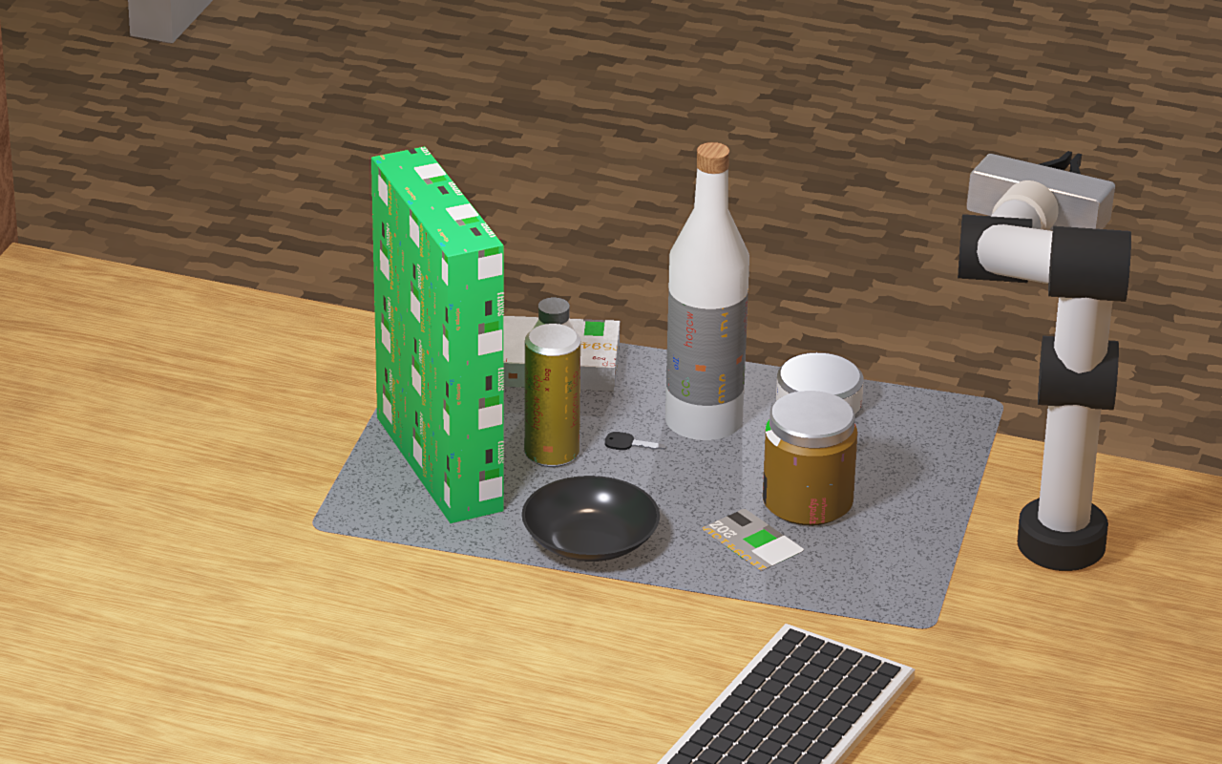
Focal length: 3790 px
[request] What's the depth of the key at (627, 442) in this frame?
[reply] I'd estimate 12.1 feet.
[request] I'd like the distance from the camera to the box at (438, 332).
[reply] The box at (438, 332) sits about 11.4 feet away.
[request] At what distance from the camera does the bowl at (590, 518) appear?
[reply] About 11.7 feet.
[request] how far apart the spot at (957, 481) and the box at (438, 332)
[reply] roughly 1.8 feet
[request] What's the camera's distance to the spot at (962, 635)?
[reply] The spot at (962, 635) sits about 11.2 feet away.
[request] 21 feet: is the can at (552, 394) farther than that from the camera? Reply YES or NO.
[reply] NO
